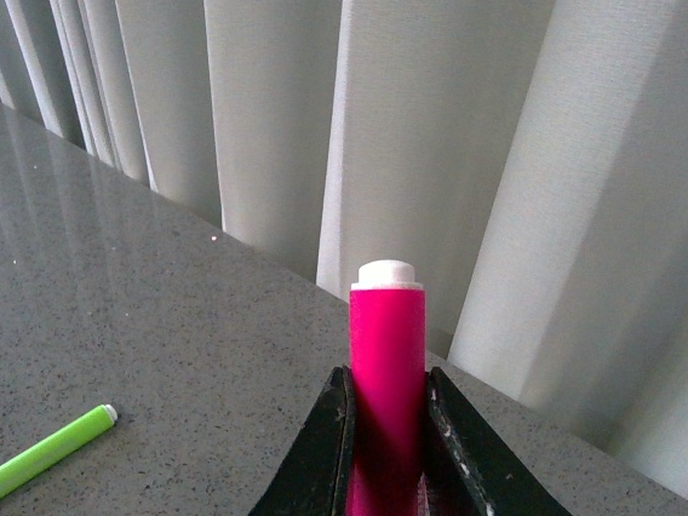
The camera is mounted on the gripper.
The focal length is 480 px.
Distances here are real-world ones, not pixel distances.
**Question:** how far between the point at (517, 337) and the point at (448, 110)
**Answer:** About 16.3 cm.

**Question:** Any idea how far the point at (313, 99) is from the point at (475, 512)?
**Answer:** About 39.2 cm.

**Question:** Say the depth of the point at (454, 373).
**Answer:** About 37.8 cm.

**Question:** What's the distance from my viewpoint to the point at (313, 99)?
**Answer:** About 41.4 cm.

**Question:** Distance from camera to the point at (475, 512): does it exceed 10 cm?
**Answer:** No.

